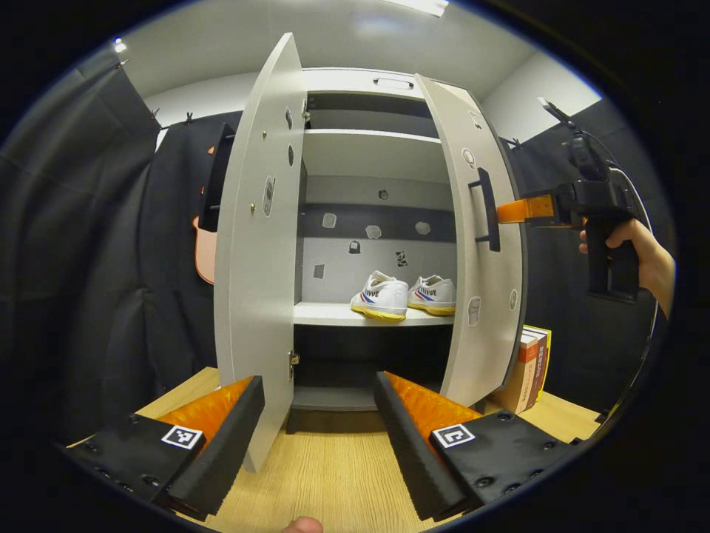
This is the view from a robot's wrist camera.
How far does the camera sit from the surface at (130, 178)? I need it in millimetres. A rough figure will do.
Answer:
551
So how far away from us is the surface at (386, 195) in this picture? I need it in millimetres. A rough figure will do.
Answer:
702
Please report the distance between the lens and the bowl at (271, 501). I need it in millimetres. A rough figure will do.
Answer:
bowl not found
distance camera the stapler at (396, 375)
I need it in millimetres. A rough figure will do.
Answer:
not in view
